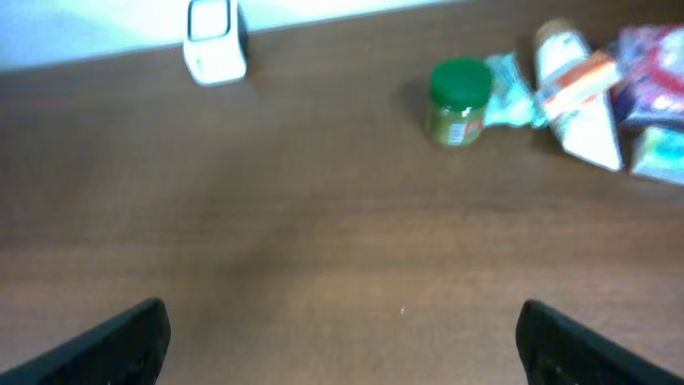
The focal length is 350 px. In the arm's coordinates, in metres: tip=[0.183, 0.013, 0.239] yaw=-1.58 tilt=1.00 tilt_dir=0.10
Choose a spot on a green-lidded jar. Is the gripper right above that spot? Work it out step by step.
Green-lidded jar: pixel (462, 80)
Going straight down, the gripper lands at: (386, 380)
Error right in the picture: about 0.102 m
Error up in the picture: about 0.277 m
Picture right, in the arm's axes = (cos(yaw), sin(yaw)) = (cos(-1.58), sin(-1.58)) = (-0.009, -1.000)
Picture up, in the arm's axes = (-sin(yaw), cos(yaw)) = (1.000, -0.009)
Move = error right * picture right + error up * picture up = 0.102 * (-0.009, -1.000) + 0.277 * (1.000, -0.009) = (0.276, -0.104) m
Target = tip + move = (0.183, 0.013) + (0.276, -0.104) = (0.459, -0.091) m
Length of the move = sqrt(0.276^2 + (-0.104)^2) = 0.295 m
Lined up (within 0.02 m)? 0.295 >= 0.02, so no
